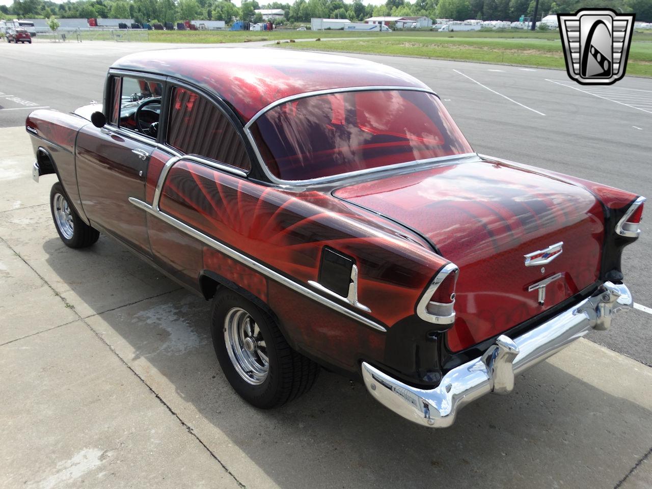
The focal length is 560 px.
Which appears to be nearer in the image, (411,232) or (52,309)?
(411,232)

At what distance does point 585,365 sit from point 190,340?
2664 mm

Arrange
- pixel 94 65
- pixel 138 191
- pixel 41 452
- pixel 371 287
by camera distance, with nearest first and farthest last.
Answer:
1. pixel 371 287
2. pixel 41 452
3. pixel 138 191
4. pixel 94 65

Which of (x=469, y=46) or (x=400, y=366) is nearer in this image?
(x=400, y=366)

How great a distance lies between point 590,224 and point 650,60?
107 feet

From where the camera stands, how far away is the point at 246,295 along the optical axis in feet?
9.68

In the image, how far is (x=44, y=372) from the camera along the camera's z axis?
347cm

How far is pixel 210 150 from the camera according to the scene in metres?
3.35

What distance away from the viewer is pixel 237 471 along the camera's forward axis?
2723 millimetres

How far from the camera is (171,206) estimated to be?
11.3 feet

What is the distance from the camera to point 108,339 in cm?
385

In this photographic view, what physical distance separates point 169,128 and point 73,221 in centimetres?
212

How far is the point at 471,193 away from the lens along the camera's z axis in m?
2.87

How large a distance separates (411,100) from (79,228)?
331cm

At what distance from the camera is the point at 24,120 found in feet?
40.1

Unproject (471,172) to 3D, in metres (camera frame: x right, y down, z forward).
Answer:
(0.87, -0.43, 3.30)

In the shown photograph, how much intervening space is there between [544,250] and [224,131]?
188cm

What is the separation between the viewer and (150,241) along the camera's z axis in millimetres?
3807

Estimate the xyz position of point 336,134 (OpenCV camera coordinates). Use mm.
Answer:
(63, -637, 3213)

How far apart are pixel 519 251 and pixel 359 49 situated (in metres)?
38.0

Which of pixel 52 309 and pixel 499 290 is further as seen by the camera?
pixel 52 309

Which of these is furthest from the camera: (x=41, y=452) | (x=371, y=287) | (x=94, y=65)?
(x=94, y=65)

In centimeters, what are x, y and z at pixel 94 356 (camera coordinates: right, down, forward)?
(-152, 73, 365)
